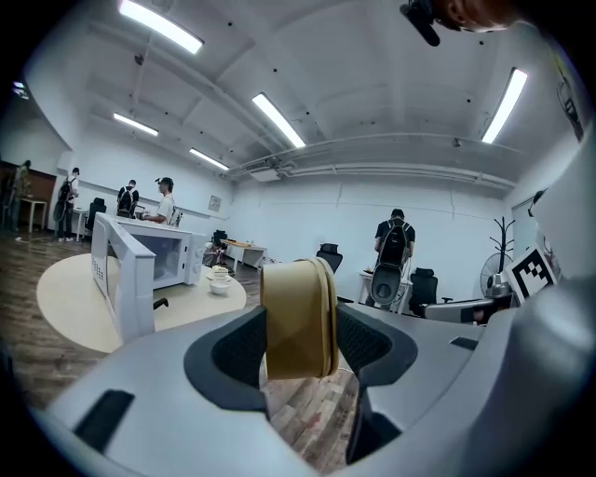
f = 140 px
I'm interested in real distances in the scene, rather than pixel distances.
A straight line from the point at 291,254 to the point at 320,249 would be 1.3 metres long.
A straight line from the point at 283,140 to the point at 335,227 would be 2.5 metres long.
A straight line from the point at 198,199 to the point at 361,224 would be 5.1 metres long.
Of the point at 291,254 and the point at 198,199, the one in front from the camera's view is the point at 291,254.
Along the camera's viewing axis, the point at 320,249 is 2.4 metres out.
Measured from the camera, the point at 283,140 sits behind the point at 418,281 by 1.2 metres.
